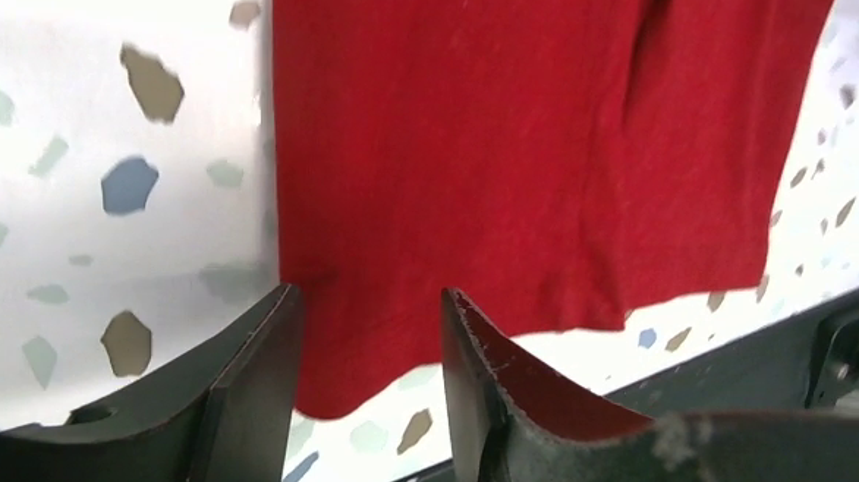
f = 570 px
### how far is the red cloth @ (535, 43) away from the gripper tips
9.4 cm.

